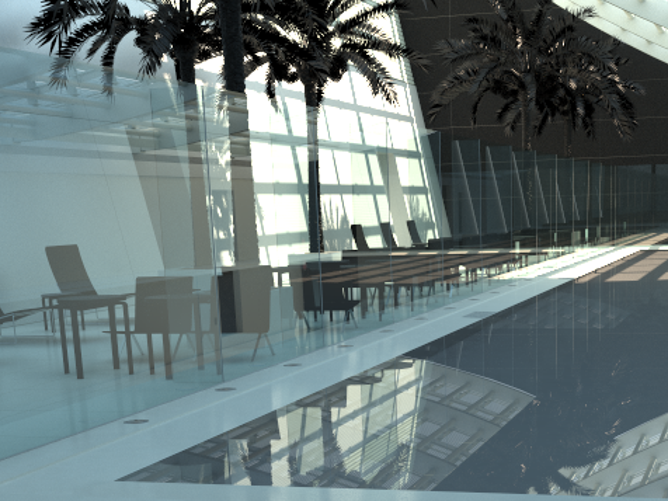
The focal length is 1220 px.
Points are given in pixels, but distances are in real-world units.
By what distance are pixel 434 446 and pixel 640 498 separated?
2023mm

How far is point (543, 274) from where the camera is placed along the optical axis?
27.6m

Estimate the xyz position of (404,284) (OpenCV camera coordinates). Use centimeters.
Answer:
(100, 47, 1757)

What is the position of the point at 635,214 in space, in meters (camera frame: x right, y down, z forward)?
(10.14, -1.22, 42.00)

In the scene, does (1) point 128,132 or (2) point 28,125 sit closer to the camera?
(2) point 28,125

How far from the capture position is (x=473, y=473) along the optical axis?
7.36 metres

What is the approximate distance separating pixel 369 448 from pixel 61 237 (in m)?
2.72

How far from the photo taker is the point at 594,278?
2617 centimetres

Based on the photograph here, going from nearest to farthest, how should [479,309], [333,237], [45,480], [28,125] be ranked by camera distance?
[45,480] < [28,125] < [333,237] < [479,309]

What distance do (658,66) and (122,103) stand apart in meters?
35.4

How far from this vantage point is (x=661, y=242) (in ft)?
137

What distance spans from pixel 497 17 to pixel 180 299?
35466 mm

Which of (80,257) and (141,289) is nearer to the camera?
(80,257)

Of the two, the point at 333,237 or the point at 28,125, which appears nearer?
the point at 28,125

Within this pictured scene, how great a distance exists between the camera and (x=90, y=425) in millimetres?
9323

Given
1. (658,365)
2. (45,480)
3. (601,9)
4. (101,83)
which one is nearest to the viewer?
(45,480)

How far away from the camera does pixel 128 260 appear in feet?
33.0

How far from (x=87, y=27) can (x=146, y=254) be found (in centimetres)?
1220

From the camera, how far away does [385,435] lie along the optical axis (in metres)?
8.78

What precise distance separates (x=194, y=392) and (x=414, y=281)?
7.48 meters

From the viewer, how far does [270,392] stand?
11.1m

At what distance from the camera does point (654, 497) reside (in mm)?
6536

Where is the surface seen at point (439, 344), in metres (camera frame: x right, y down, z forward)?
(1.25, 1.10, 14.63)
